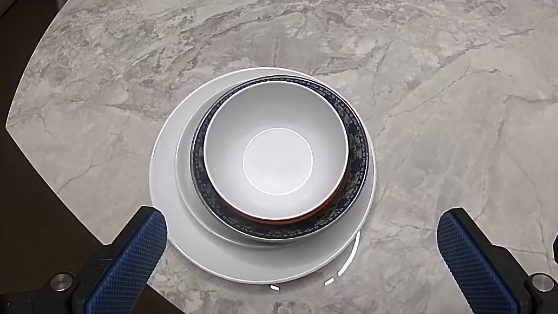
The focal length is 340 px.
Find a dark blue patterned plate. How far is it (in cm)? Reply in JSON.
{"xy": [343, 198], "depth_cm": 25.2}
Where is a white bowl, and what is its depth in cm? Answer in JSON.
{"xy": [277, 142], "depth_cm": 28.6}
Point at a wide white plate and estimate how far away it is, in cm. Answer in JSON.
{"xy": [231, 261], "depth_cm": 27.3}
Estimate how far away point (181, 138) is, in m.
0.322
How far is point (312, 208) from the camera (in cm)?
23.7
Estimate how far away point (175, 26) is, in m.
0.430
